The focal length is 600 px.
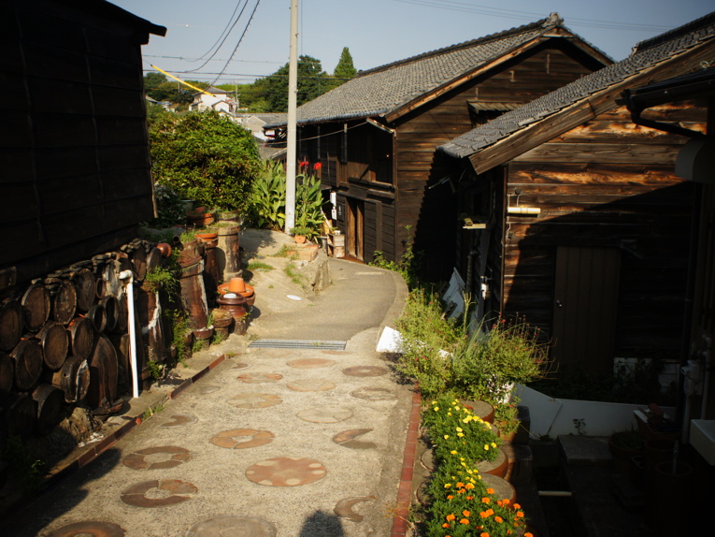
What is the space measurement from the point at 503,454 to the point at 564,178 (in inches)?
190

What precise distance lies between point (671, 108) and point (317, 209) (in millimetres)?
13775

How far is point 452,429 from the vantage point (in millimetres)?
6333

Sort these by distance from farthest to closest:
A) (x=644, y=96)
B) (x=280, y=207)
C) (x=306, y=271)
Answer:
(x=280, y=207) > (x=306, y=271) > (x=644, y=96)

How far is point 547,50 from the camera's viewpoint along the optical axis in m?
17.9

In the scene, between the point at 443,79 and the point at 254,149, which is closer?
the point at 254,149

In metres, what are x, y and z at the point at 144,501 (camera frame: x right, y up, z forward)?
(-1.93, -2.12, 5.41)

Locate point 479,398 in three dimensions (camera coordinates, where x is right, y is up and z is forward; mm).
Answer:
(1484, -1572, 7422)

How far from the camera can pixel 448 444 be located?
6068 mm

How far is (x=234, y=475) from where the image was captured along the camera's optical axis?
5.94 m

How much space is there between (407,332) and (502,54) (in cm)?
1138

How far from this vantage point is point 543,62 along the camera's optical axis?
17951mm

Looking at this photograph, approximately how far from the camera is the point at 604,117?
9.18 m

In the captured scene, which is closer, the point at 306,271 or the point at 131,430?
the point at 131,430

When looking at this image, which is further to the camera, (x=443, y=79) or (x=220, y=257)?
(x=443, y=79)

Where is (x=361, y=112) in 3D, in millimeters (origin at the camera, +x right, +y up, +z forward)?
(110, 4857, 18897)

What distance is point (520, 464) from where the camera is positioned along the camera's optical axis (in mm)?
6395

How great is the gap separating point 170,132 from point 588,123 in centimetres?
851

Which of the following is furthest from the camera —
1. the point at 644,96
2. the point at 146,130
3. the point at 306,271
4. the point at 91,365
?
the point at 306,271

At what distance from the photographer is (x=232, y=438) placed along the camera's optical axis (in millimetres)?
6820

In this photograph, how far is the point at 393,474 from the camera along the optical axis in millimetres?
6084

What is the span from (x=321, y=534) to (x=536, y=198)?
6257 mm

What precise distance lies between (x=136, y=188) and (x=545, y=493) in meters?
6.44
